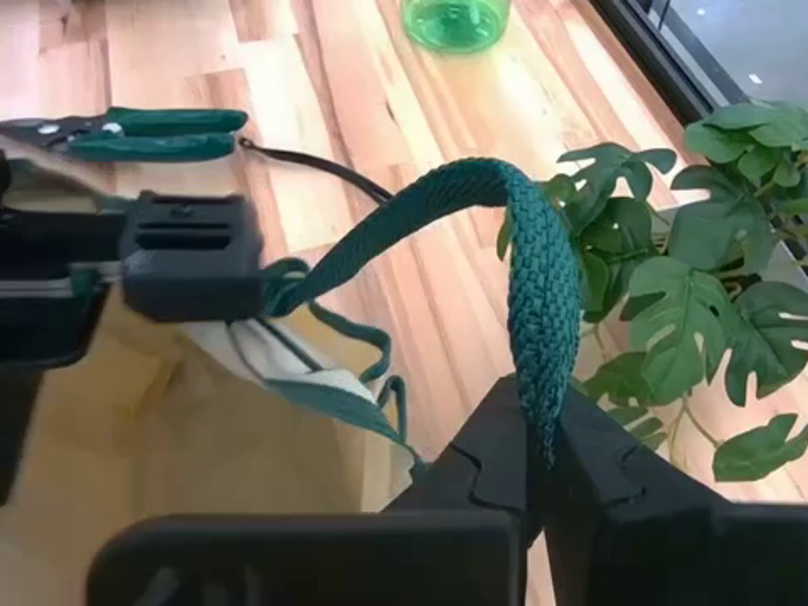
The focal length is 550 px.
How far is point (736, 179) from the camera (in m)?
0.23
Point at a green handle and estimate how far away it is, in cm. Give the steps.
Position in the image: (145, 123)
Edge pixels: (110, 122), (246, 122)
Size in the image = 246 - 110 = 136 px
Physical size: about 8.6 cm
Depth = focal length * physical size / size in the image = 550 * 8.6 / 136 = 34.8 cm
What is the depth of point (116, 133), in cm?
34.7
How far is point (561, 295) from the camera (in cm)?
9.2
